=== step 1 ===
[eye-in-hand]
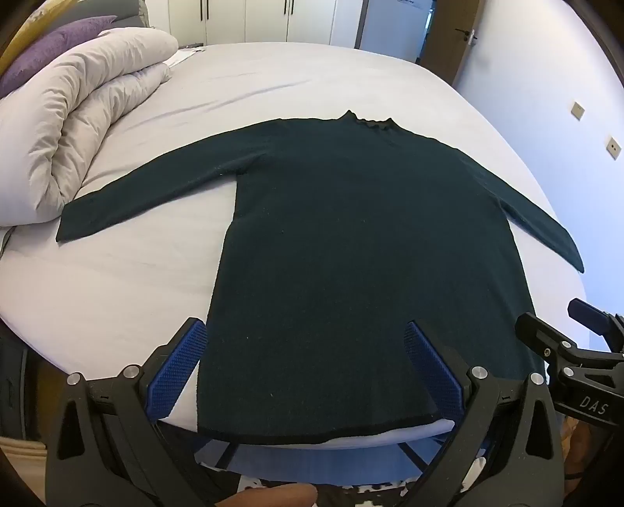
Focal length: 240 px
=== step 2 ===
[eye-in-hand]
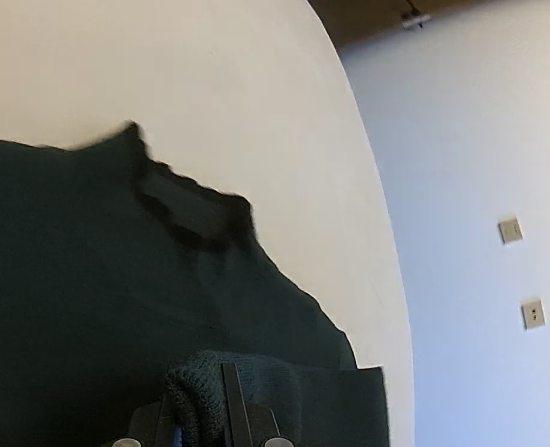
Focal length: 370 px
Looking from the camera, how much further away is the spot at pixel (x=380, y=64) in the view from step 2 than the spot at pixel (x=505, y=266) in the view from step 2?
About 68.8 cm
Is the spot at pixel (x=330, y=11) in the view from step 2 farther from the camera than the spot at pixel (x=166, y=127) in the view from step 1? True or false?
True
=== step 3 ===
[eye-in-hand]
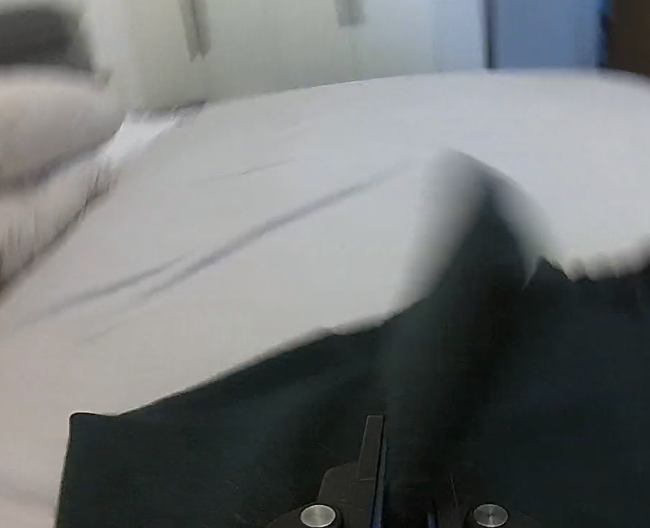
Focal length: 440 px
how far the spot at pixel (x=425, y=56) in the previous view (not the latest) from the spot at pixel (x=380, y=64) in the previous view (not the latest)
About 30.6 cm
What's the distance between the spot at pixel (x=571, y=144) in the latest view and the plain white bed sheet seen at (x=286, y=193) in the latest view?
About 42.9 cm
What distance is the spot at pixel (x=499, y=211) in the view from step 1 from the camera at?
About 31.6 cm
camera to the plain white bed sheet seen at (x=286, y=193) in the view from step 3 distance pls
About 55.8 cm
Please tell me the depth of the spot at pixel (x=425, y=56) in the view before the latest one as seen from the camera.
About 202.6 cm
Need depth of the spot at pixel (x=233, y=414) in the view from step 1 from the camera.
About 16.1 cm
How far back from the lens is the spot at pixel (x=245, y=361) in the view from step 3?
About 30.1 cm
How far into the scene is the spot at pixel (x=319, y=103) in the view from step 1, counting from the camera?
About 47.3 cm
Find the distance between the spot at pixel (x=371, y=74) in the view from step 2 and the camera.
About 219.3 cm
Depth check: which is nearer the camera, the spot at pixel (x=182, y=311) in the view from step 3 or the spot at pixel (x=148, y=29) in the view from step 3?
The spot at pixel (x=182, y=311) in the view from step 3
